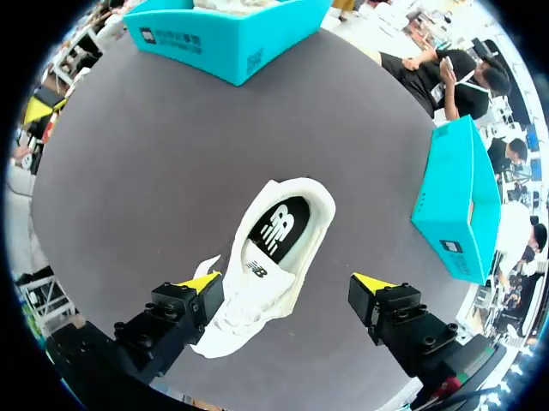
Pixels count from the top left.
What's the distance to the spot at column 327, row 320 from the camera position (mm)? No need to be exact. Tell me briefly.
Depth: 273 millimetres.
Which of the spot at column 324, row 304 and the spot at column 155, row 256 is the camera farther from? Tell me briefly.
Farther: the spot at column 324, row 304
What distance separates the spot at column 327, row 320 from the spot at column 229, row 217 (mm)? No need to be exact. Tell me briefly.
Around 242 millimetres, point to point.
Work out how far the spot at column 229, row 217 is from the camera's viewpoint. In mm, please. No need to be exact. Tell me briefly.
Around 243 millimetres.
how far away is the spot at column 321, row 134 from the camera in this shot
In mm, please. No need to be exact. Answer in a sentence.
It's about 273 millimetres away.
